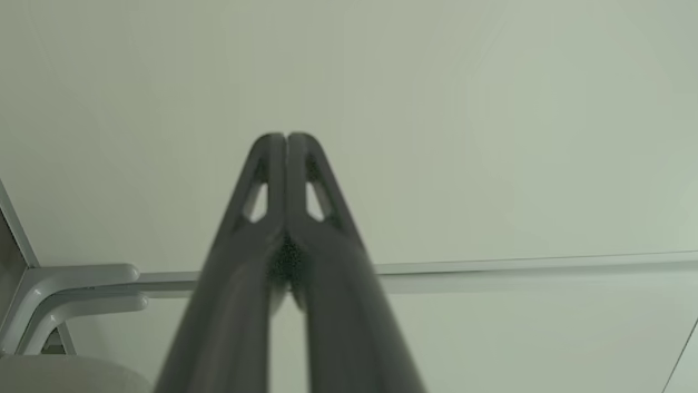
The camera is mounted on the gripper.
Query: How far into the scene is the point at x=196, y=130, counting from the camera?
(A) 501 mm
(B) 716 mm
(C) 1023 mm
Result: B
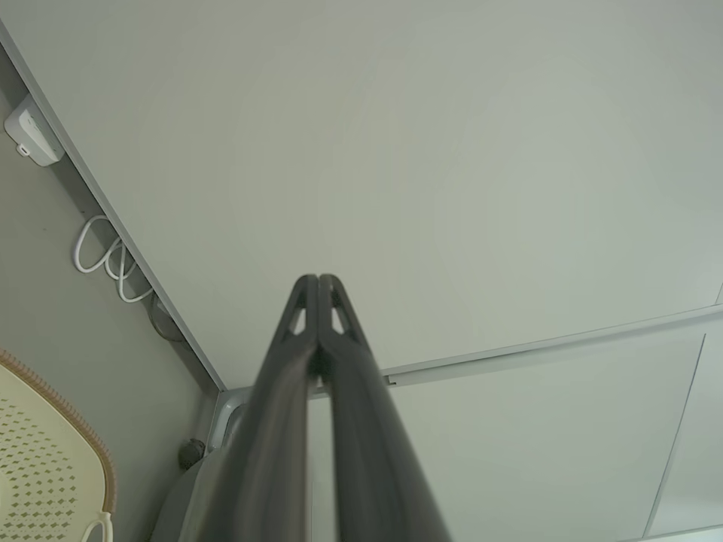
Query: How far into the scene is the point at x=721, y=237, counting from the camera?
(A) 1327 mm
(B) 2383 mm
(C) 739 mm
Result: C
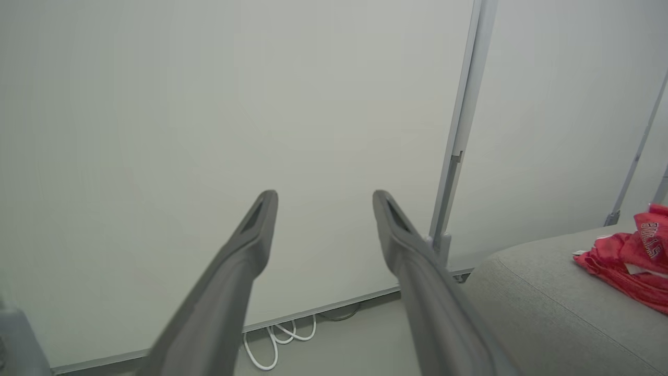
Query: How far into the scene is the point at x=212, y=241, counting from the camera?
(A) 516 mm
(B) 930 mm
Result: A
